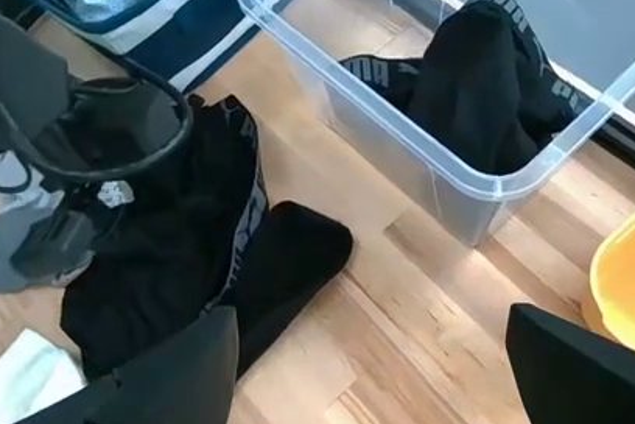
Question: Which side of the image should the cloth at [35, 376] move toward to become horizontally centred?
Answer: Right

Question: Which vertical image direction should the gripper follow to keep its distance from the cloth at [35, 376]?
Answer: Up

